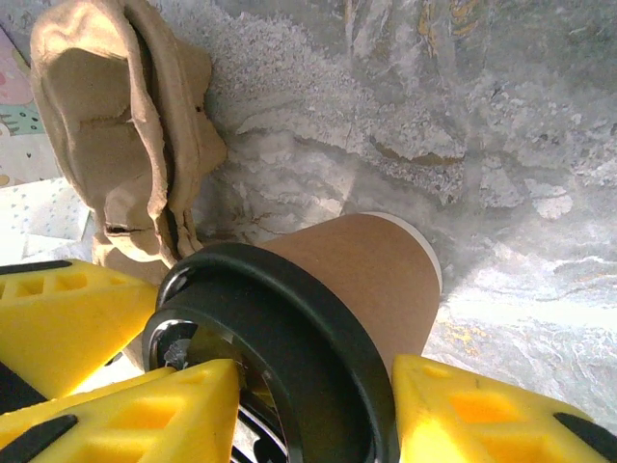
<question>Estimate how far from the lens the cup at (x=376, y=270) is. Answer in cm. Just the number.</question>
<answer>12.2</answer>
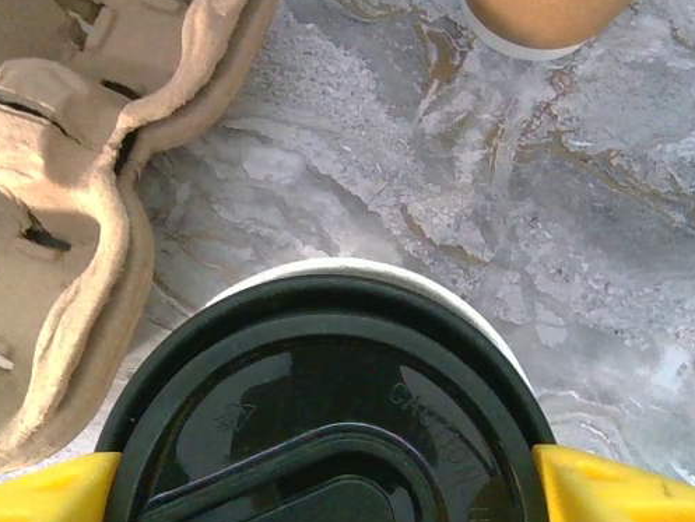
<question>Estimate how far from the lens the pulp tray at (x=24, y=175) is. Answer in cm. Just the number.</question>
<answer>16.1</answer>
